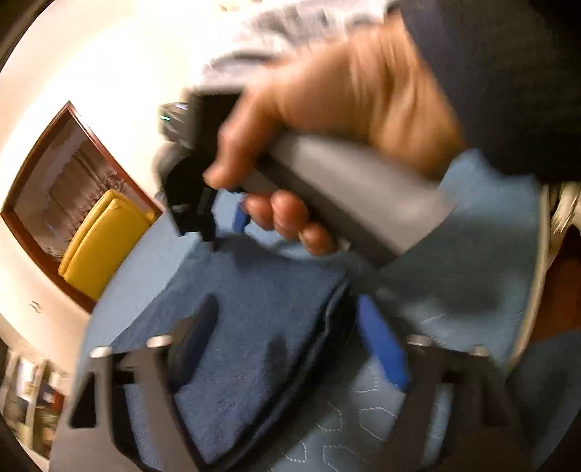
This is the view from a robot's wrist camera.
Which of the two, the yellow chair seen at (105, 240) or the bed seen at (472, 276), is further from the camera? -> yellow chair
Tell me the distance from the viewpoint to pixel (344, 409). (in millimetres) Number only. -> 122
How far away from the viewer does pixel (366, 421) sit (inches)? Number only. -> 4.2
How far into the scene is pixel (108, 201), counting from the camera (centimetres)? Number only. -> 123.9
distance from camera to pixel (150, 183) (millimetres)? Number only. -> 2105
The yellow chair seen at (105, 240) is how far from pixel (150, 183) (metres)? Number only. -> 1.053
